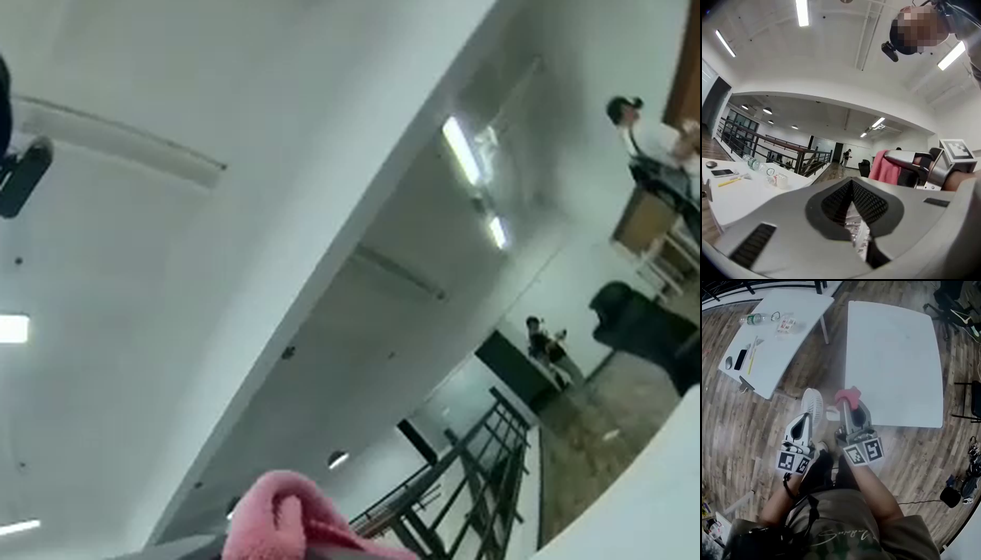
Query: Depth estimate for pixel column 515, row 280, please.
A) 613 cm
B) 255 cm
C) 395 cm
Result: A
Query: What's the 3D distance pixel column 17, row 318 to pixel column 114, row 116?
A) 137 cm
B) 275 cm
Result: A
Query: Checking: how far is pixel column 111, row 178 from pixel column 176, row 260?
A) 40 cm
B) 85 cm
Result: B
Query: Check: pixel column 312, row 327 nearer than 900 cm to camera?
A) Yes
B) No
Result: A
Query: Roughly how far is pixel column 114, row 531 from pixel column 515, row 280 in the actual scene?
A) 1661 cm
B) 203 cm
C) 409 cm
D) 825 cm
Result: D
